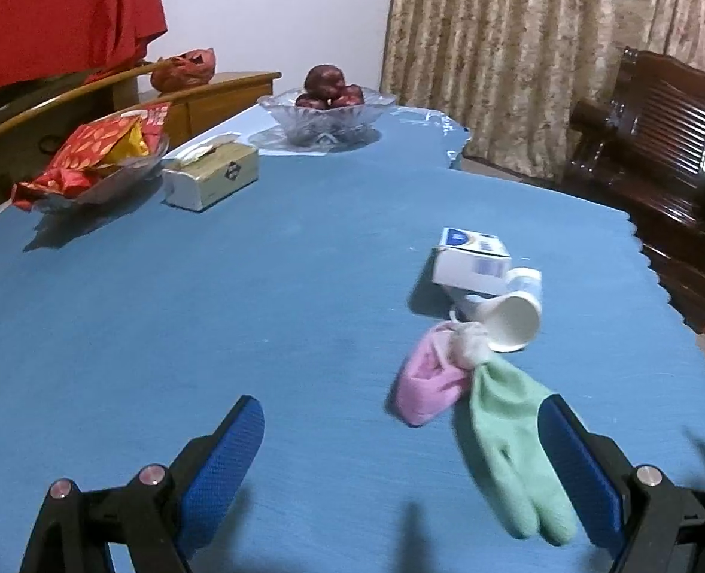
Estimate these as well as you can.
Question: Is the pink sock located at 429,384 in excess of 90 mm from the lens?
Answer: Yep

Question: Is the tissue box located at 213,177 in excess of 200 mm from the lens?
Answer: Yep

Question: Is the blue worktop located at 160,330 in excess of 500 mm from the lens?
Answer: Nope

Question: Is the white tube located at 510,321 in excess of 100 mm from the lens?
Answer: Yep

Question: Is the green glove located at 513,449 in excess of 78 mm from the lens?
Answer: Yep

Question: Is the blue-and-white carton located at 471,264 in excess of 200 mm from the lens?
Answer: Yep

